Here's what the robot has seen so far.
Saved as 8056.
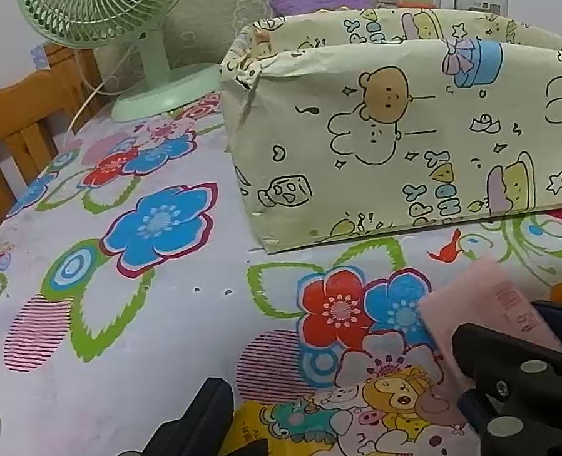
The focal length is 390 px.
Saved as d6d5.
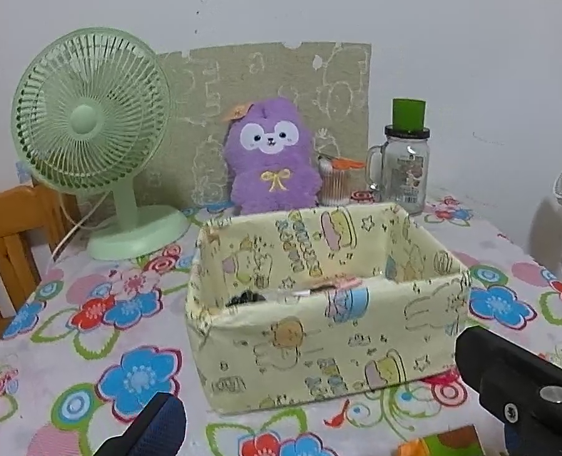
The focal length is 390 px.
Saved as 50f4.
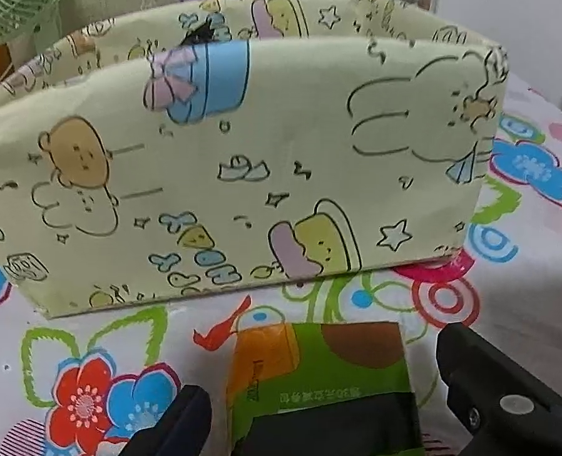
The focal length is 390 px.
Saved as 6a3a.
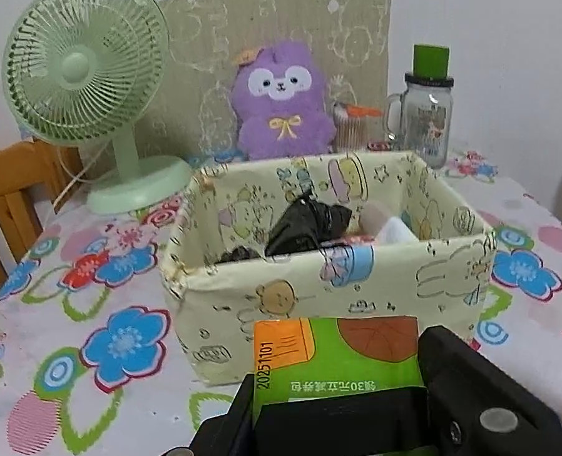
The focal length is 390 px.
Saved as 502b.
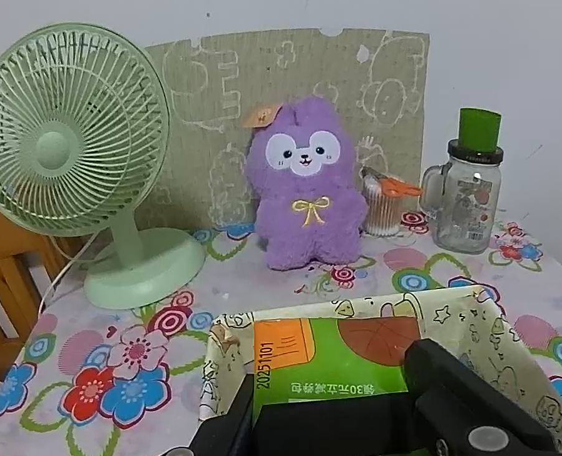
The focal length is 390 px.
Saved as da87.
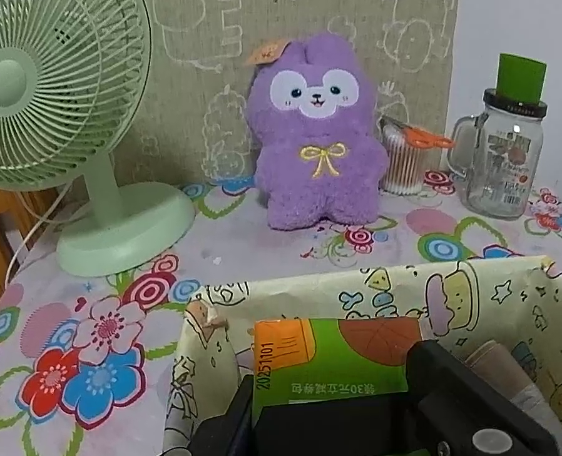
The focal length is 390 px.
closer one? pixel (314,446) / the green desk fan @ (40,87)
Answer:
Pixel (314,446)
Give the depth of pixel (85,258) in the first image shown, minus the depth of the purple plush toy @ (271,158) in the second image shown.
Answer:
-0.344 meters
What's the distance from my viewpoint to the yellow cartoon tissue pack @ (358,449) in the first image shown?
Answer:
0.084 meters
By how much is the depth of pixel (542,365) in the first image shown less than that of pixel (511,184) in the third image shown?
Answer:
0.138 meters
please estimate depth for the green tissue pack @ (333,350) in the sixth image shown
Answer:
0.102 meters
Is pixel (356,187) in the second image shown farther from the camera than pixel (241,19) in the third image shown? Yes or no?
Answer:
Yes
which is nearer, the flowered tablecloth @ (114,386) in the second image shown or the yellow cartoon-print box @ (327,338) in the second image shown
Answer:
The yellow cartoon-print box
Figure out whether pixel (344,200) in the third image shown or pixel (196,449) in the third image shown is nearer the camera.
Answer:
Pixel (196,449) in the third image shown
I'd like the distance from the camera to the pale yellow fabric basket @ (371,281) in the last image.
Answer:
0.177 meters
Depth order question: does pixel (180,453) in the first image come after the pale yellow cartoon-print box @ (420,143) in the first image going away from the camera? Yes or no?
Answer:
No
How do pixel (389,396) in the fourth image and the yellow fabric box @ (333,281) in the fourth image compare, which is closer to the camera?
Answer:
Pixel (389,396) in the fourth image
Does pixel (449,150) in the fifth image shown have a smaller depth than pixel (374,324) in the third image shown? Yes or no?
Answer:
No
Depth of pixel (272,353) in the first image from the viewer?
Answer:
0.152 meters
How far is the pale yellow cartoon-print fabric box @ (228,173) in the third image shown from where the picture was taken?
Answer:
0.116 meters
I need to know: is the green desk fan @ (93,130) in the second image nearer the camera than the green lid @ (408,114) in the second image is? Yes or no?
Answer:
Yes
